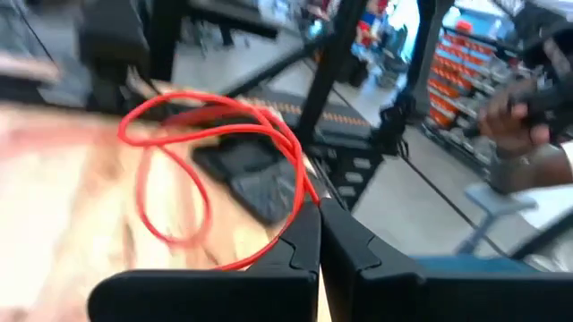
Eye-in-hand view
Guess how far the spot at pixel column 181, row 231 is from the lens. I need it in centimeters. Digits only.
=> 34.0
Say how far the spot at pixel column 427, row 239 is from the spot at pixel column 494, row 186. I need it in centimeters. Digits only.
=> 112.6
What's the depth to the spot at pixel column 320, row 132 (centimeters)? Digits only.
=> 63.7
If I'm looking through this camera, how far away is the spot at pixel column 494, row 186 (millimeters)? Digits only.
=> 806
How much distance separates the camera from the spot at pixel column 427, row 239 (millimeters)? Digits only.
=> 1813
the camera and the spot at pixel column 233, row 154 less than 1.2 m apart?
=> Yes.
